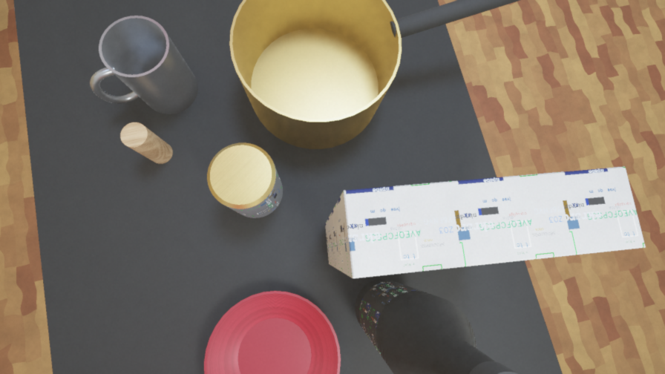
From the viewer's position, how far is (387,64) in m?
0.46

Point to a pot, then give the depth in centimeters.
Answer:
[326, 61], 52.3 centimeters

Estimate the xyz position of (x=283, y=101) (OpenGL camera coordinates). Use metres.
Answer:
(-0.072, 0.125, -0.507)

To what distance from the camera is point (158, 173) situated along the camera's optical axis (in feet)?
1.58

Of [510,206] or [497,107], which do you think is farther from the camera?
[497,107]

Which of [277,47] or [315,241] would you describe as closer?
[315,241]

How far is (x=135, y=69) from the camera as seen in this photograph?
470 mm

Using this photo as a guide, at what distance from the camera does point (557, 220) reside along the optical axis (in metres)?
0.23

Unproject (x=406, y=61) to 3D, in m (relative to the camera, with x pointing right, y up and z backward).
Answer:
(0.114, 0.194, -0.536)

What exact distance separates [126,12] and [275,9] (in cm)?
23.9

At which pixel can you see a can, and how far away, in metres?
(245, 180), 0.376 metres

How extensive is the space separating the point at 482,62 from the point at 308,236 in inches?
47.85

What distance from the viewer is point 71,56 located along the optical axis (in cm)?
50.3

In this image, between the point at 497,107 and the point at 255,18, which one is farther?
the point at 497,107

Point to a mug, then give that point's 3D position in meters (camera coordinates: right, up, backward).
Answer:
[140, 55], at (-0.256, 0.176, -0.464)

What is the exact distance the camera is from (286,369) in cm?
44.1

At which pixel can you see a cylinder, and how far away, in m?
(146, 142), 0.414 m

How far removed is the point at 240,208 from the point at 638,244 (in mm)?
332

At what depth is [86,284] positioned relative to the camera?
0.45m

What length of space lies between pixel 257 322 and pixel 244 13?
385mm

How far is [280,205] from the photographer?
0.48 meters
